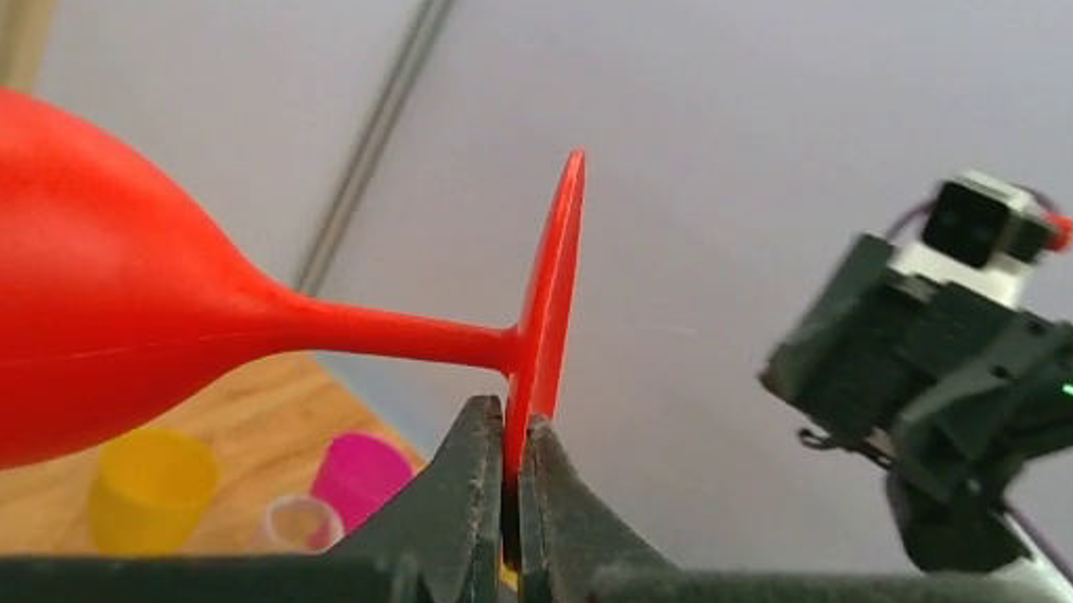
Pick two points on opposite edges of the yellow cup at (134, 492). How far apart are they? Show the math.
Real size: about 8.4 cm
Edge pixels: (91, 492), (214, 492)
Size in the image = 214 - 91 = 123 px
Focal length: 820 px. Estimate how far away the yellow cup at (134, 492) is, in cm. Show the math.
Distance from the camera = focal length * real size / size in the image = 820 * 8.4 / 123 = 56.0 cm
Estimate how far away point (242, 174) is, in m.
0.917
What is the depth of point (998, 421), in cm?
38.4
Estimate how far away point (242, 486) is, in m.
0.847
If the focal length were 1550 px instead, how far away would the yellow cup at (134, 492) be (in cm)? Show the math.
Distance from the camera = focal length * real size / size in the image = 1550 * 8.4 / 123 = 105.9 cm
